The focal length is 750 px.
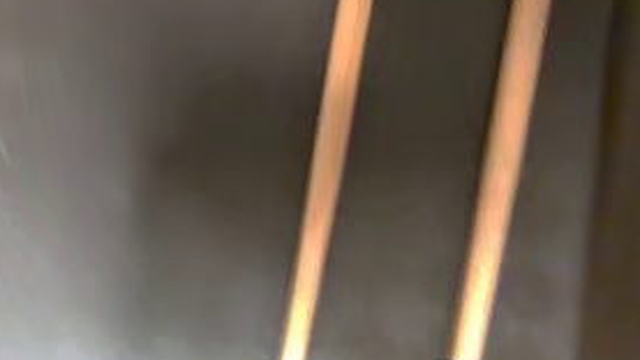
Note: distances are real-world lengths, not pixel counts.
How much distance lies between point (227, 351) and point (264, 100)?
0.06 meters

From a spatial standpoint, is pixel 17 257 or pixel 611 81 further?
pixel 611 81

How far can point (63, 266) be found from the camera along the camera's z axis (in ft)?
0.55

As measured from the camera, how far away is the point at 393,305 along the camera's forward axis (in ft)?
0.59

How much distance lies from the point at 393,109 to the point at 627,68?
55mm

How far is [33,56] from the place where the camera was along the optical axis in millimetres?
168

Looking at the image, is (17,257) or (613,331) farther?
(613,331)

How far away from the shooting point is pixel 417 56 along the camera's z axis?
0.18 meters

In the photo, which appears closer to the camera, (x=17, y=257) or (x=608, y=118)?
(x=17, y=257)

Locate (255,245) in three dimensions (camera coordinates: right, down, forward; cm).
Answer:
(-1.6, 1.5, 17.5)

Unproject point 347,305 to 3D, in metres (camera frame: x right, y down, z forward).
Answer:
(0.005, 0.029, 0.178)

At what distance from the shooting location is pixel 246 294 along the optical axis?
6.85 inches

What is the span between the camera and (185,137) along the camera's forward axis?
0.17 m

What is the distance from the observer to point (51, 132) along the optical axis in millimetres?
168

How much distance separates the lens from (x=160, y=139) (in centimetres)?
17.2

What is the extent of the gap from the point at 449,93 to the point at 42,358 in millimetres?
113

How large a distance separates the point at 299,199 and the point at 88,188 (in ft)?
0.16

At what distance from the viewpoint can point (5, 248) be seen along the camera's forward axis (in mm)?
165

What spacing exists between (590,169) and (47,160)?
126mm

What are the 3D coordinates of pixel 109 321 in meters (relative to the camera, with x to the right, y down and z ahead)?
(-0.048, 0.033, 0.168)
